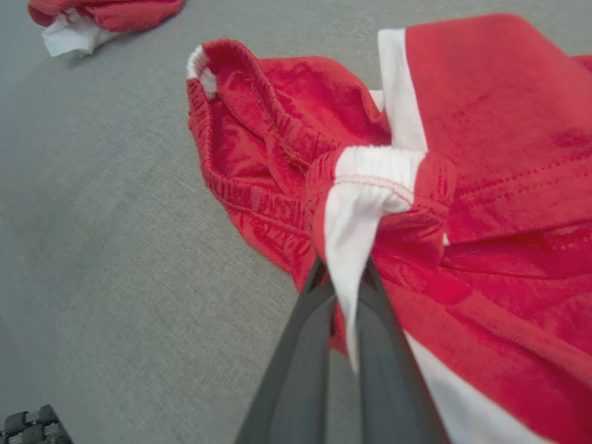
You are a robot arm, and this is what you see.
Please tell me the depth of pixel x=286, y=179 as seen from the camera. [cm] about 16.0 cm
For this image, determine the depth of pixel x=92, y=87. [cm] about 30.5 cm
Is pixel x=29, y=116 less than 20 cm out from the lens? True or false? false
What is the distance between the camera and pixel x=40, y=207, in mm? about 255 mm
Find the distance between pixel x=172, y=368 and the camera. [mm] about 161 mm
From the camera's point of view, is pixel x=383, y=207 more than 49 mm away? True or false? true
